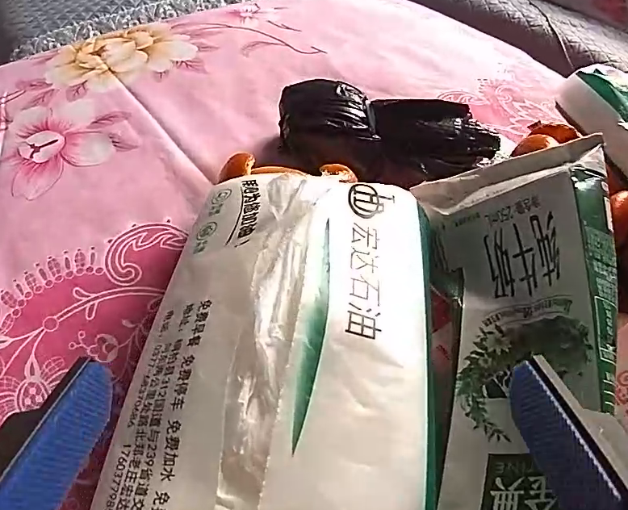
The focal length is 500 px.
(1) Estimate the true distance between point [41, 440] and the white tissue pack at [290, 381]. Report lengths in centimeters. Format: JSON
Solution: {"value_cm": 6.2}
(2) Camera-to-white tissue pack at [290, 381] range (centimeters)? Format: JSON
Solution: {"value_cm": 12.1}
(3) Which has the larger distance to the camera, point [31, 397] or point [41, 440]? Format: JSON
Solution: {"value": "point [31, 397]"}
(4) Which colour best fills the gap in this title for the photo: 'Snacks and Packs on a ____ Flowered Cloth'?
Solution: Pink
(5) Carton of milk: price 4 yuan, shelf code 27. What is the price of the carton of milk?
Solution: The carton of milk costs 4 yuan.
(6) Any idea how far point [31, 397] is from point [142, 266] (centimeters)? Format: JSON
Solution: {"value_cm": 8.1}
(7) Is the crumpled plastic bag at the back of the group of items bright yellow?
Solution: No, the crumpled plastic bag is black.
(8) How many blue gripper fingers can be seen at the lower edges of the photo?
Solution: Two fingers
